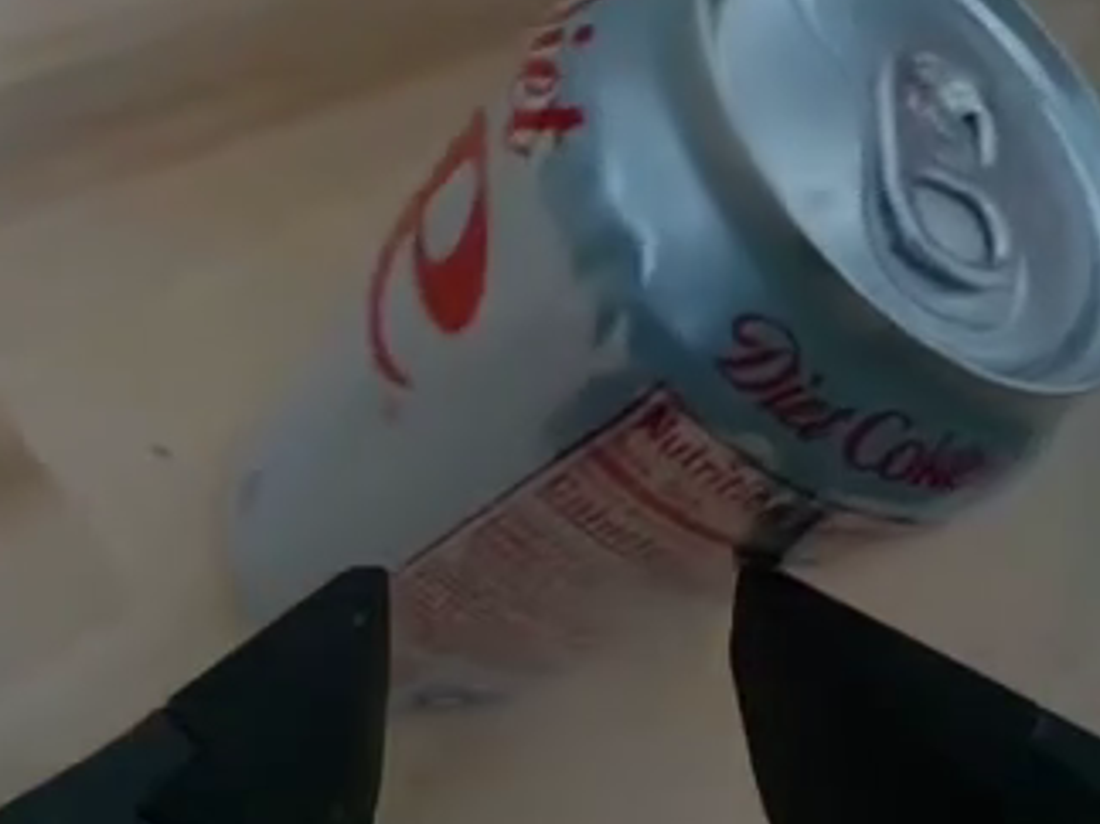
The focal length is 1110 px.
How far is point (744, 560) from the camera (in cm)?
10.9
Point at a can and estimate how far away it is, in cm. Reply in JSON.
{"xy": [757, 284], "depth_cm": 8.8}
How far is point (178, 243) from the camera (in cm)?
20.0
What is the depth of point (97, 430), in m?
0.180
